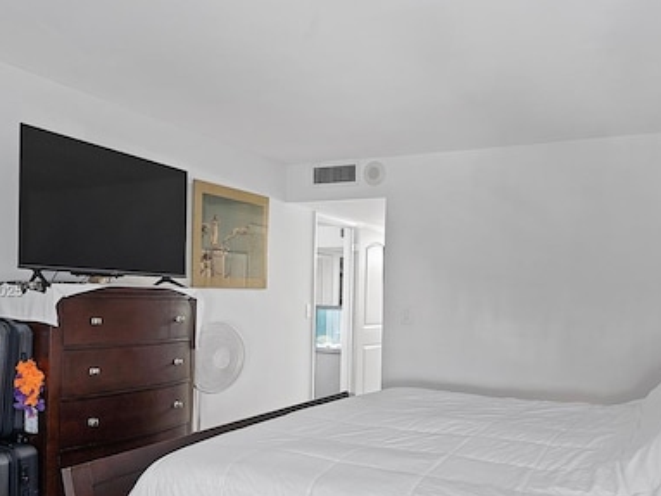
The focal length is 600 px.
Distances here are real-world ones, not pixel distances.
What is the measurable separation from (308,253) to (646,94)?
305 cm

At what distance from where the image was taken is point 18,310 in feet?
9.06

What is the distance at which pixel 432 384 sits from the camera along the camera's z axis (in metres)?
4.43

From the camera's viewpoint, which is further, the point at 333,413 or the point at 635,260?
the point at 635,260

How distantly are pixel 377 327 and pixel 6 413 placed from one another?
4512 mm

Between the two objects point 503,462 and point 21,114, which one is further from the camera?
point 21,114

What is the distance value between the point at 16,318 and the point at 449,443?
6.59 feet

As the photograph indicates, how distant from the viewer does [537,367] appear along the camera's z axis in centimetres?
407

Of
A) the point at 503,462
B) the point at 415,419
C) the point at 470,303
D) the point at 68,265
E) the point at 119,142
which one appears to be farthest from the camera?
the point at 470,303

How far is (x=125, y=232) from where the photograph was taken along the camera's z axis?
336 centimetres

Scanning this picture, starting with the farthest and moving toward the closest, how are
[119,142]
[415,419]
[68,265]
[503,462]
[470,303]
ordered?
[470,303], [119,142], [68,265], [415,419], [503,462]

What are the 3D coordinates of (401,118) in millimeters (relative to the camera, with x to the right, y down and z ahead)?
(442, -793, 3755)

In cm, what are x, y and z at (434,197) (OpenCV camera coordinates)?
(79, -37, 458)

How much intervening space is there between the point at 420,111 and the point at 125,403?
231cm

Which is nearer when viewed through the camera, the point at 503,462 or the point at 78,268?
the point at 503,462

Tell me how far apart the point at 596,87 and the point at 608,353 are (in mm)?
1785

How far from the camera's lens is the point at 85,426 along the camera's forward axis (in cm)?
279

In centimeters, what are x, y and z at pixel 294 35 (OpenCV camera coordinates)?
(-15, -88, 259)

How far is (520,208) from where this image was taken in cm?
426

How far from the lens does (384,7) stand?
231 cm

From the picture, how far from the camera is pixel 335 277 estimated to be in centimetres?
667

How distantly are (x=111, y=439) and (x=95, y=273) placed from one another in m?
0.86

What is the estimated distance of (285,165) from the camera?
5.17 metres
